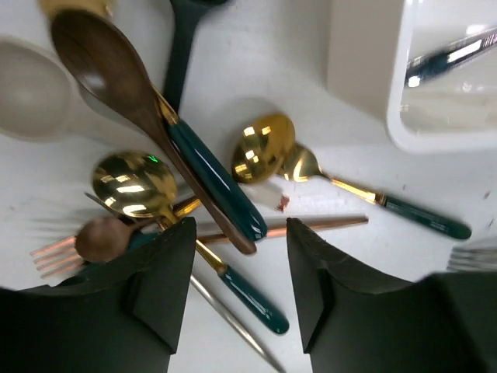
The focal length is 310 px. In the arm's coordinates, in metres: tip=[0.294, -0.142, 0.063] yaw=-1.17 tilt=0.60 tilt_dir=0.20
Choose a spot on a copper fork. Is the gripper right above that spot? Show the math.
Copper fork: pixel (54, 252)
Where the gripper would land: (235, 209)
Offset right in the image ~ -0.119 m
Offset up in the image ~ -0.037 m
Image right, in the arm's axes = (cos(yaw), sin(yaw)) = (cos(-1.17), sin(-1.17)) = (0.390, -0.921)
Image up, in the arm's axes = (-sin(yaw), cos(yaw)) = (0.921, 0.390)
Move = offset right * image right + offset up * image up = -0.119 * (0.390, -0.921) + (-0.037) * (0.921, 0.390) = (-0.080, 0.095) m
New position = tip + move = (0.294, -0.142) + (-0.080, 0.095) = (0.214, -0.047) m
Distance to move = sqrt((-0.080)**2 + 0.095**2) = 0.124 m
Lined up (within 0.02 m)? 0.124 >= 0.02, so no
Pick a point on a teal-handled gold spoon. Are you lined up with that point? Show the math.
Teal-handled gold spoon: pixel (233, 284)
Where the gripper would land: (235, 209)
Offset right in the image ~ -0.001 m
Offset up in the image ~ -0.067 m
Image right, in the arm's axes = (cos(yaw), sin(yaw)) = (cos(-1.17), sin(-1.17)) = (0.390, -0.921)
Image up, in the arm's axes = (-sin(yaw), cos(yaw)) = (0.921, 0.390)
Move = offset right * image right + offset up * image up = -0.001 * (0.390, -0.921) + (-0.067) * (0.921, 0.390) = (-0.062, -0.025) m
New position = tip + move = (0.294, -0.142) + (-0.062, -0.025) = (0.232, -0.167) m
Distance to move = sqrt((-0.062)**2 + (-0.025)**2) = 0.067 m
Lined up (within 0.02 m)? 0.067 >= 0.02, so no
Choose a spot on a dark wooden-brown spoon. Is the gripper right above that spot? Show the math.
Dark wooden-brown spoon: pixel (101, 62)
Where the gripper would land: (235, 209)
Offset right in the image ~ -0.060 m
Offset up in the image ~ 0.076 m
Image right, in the arm's axes = (cos(yaw), sin(yaw)) = (cos(-1.17), sin(-1.17)) = (0.390, -0.921)
Image up, in the arm's axes = (-sin(yaw), cos(yaw)) = (0.921, 0.390)
Move = offset right * image right + offset up * image up = -0.060 * (0.390, -0.921) + 0.076 * (0.921, 0.390) = (0.047, 0.085) m
New position = tip + move = (0.294, -0.142) + (0.047, 0.085) = (0.341, -0.057) m
Distance to move = sqrt(0.047**2 + 0.085**2) = 0.097 m
Lined up (within 0.02 m)? 0.097 >= 0.02, so no
